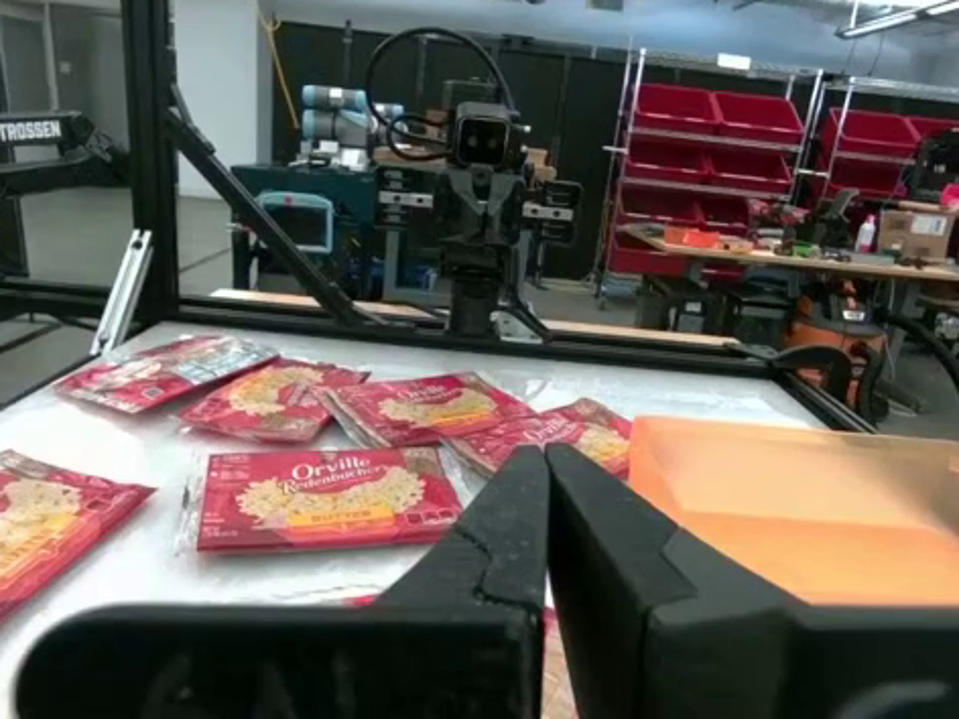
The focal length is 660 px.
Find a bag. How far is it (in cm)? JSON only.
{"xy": [326, 492], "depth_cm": 41.3}
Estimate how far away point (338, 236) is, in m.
2.71
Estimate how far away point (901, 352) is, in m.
3.22
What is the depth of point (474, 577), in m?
0.06
